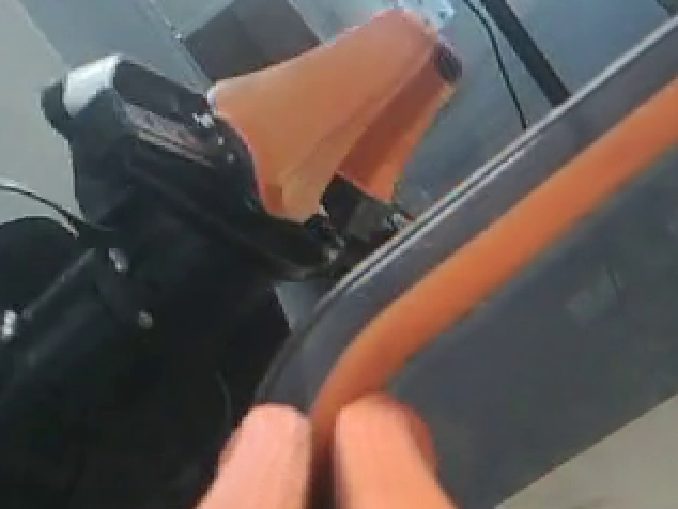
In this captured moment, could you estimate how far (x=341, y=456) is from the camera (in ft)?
0.339

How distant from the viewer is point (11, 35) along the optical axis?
5.355 feet

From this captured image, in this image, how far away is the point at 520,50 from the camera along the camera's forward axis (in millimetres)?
1596

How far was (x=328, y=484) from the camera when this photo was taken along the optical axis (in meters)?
0.108

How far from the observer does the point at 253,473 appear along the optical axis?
0.098m

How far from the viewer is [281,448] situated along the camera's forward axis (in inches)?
4.07

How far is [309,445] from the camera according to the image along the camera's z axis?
105 mm

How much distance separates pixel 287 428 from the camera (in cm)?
10.7

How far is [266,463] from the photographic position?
0.328 feet
